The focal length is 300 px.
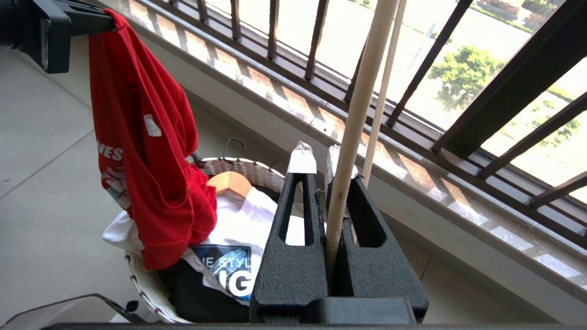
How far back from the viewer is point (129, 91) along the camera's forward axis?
1.148ft

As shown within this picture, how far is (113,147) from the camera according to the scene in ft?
1.339

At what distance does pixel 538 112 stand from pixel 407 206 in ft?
1.201

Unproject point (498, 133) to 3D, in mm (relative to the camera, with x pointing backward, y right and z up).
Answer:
(-683, 464, 75)

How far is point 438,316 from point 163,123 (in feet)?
2.953

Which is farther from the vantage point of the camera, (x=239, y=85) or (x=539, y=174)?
(x=239, y=85)

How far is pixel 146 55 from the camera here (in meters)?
0.352

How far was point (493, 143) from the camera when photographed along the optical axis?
0.709 meters

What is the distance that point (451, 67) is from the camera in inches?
25.10

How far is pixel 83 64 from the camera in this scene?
1.202 metres

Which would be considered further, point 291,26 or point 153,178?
point 291,26

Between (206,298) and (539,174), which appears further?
(539,174)

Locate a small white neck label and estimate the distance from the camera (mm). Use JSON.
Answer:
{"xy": [152, 125], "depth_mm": 373}

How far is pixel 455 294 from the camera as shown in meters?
0.892

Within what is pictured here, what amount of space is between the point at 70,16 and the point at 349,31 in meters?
0.577

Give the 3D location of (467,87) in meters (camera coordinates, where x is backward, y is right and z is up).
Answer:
(-0.658, 0.379, 0.173)

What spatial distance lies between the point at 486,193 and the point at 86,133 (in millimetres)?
1271

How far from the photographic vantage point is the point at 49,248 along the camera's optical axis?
2.791 ft
